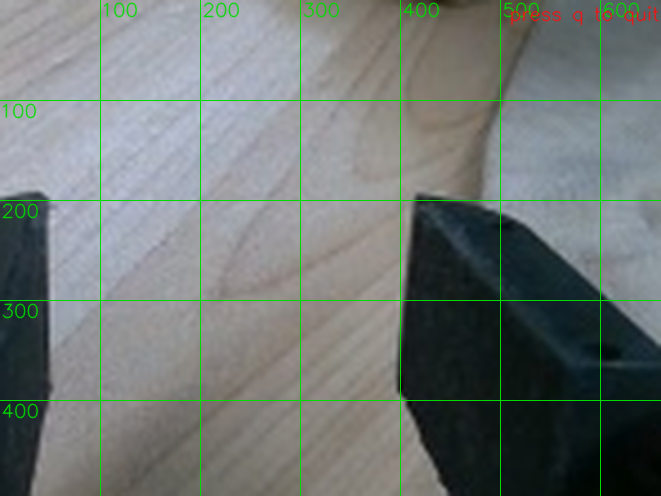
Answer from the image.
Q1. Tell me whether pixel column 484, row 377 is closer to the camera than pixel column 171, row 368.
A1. yes

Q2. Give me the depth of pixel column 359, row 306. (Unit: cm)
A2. 14.7

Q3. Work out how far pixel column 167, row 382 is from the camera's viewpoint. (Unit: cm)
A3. 13.4

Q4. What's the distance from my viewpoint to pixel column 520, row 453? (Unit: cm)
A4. 8.2

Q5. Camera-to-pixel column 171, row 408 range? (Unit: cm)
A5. 13.2

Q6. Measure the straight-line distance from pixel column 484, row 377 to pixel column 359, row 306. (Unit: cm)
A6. 6.1

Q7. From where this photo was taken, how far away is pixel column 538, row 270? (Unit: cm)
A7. 8.9

